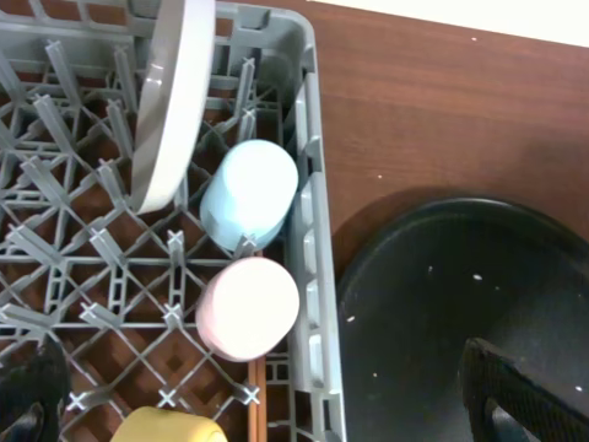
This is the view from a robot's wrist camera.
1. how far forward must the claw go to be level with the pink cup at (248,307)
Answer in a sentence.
Ignoring sideways offset, the pink cup at (248,307) is ahead of the fingertips along the gripper's pointing direction by 135 mm.
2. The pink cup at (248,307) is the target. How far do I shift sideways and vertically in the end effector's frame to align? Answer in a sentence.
It's 12 mm to the left and 90 mm down in the gripper's frame.
